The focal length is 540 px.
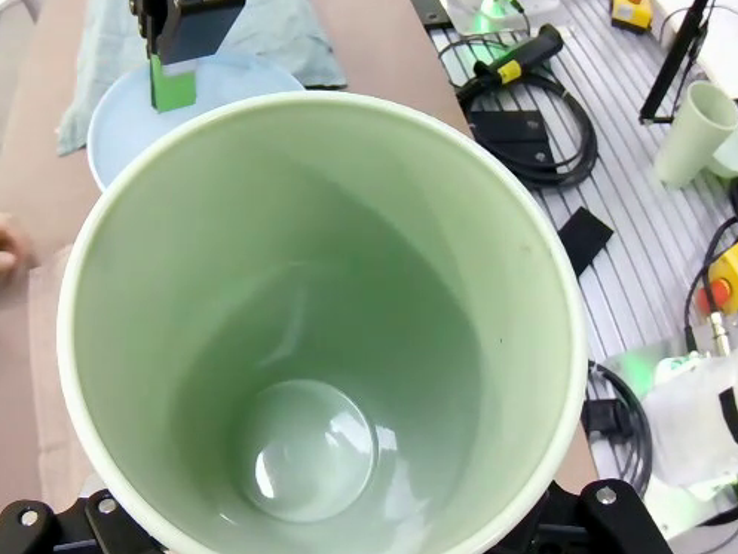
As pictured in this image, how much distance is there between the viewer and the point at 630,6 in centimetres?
84.9

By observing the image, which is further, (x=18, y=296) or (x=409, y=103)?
(x=409, y=103)

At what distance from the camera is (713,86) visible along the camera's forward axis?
61.7 cm

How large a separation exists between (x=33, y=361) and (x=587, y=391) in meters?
0.609

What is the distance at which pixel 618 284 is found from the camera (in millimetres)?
663

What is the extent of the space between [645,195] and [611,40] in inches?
13.99

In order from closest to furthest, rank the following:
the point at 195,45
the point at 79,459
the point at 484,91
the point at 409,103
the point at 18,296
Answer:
the point at 195,45 < the point at 79,459 < the point at 18,296 < the point at 409,103 < the point at 484,91

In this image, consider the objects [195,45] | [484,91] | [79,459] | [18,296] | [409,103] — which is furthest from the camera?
[484,91]

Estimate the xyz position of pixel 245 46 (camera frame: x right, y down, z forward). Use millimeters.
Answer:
(-159, -300, 646)

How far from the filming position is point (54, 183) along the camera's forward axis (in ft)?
1.861

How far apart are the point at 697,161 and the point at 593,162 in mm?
159

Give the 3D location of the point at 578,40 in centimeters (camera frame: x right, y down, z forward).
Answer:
(38.6, -42.8, 87.1)

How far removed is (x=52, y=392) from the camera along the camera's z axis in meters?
0.457

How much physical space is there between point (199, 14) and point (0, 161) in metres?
0.582

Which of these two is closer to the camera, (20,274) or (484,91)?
(20,274)

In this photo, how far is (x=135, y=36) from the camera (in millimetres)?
666

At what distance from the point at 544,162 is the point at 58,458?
0.702 meters

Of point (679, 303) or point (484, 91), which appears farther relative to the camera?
point (484, 91)

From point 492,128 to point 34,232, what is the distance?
2.063 feet

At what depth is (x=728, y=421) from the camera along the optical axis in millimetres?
403

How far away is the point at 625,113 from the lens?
2.615ft

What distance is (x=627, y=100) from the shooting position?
0.810 metres

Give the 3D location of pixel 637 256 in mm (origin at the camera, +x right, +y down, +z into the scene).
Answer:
(372, -27, 683)
